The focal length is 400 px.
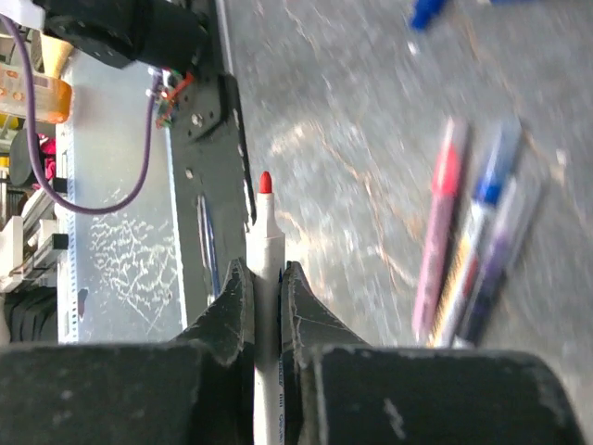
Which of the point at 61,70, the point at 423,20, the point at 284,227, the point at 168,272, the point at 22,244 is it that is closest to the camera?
the point at 423,20

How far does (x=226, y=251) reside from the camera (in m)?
0.358

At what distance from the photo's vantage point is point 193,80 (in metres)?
0.399

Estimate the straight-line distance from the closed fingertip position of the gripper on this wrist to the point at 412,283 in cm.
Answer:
11.4

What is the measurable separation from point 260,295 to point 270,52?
0.281 meters

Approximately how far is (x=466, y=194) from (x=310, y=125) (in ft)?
0.417

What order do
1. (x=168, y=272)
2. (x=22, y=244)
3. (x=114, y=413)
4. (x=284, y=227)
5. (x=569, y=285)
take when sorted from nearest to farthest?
(x=114, y=413), (x=569, y=285), (x=284, y=227), (x=168, y=272), (x=22, y=244)

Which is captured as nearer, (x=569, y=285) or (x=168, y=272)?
(x=569, y=285)

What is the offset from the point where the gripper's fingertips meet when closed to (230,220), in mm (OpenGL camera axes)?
(-50, 19, -208)

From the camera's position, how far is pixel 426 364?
0.034 meters

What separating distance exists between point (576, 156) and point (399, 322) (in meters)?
0.121

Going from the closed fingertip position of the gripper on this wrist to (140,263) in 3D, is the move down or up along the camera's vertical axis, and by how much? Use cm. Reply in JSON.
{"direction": "down", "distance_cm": 3.3}

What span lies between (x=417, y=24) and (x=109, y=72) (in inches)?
20.43

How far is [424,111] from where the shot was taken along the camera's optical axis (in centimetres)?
23.3

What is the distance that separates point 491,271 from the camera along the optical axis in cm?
19.7

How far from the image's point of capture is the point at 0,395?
0.030 meters

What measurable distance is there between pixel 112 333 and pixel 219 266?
0.262 metres

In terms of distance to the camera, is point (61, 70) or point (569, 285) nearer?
point (569, 285)

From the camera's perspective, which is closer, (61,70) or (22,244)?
(61,70)

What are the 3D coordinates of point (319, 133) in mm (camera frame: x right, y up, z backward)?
(16, 64, -290)

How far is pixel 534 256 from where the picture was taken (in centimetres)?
19.0

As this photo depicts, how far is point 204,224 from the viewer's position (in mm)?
382

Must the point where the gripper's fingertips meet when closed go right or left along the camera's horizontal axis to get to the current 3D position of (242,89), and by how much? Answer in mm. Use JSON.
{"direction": "left", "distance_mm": 40}

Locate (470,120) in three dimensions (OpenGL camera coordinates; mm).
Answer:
(91, 53, -215)

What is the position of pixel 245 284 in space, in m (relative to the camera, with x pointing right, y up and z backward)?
(-0.015, -0.018, -0.115)

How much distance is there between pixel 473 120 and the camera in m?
0.214

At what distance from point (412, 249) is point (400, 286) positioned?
2.2cm
